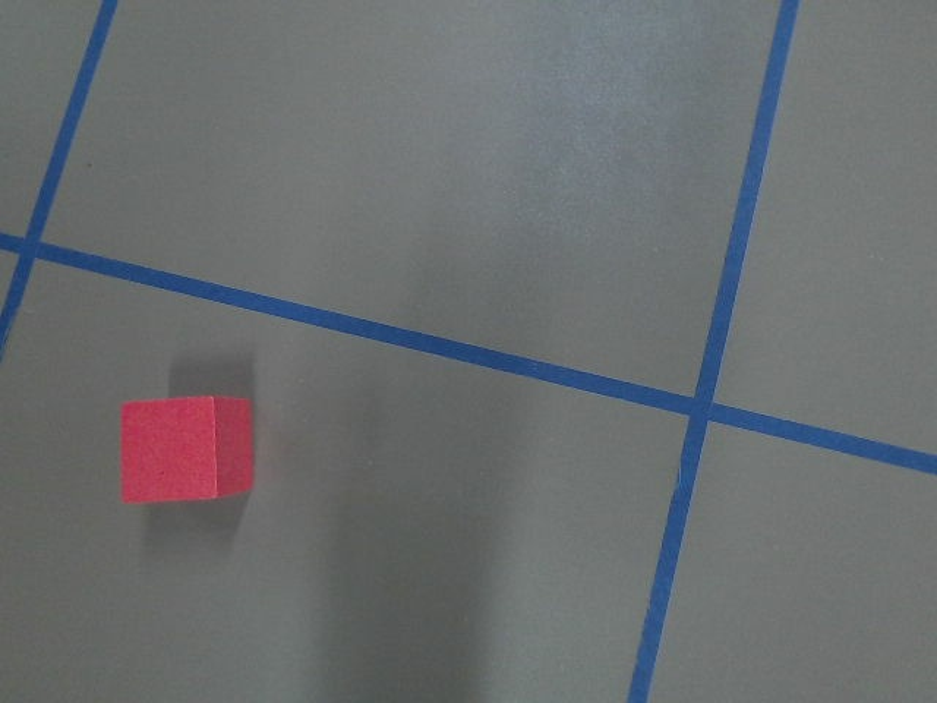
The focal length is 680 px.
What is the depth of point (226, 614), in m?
0.375
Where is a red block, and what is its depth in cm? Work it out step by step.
Location: (186, 447)
Endpoints: (122, 449), (252, 449)
Size in the image = 252 - 122 = 130 px
Real size ~ 6.5 cm
Depth = focal length * real size / size in the image = 680 * 6.5 / 130 = 34.0 cm
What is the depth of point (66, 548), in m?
0.384
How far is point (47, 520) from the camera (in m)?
0.386
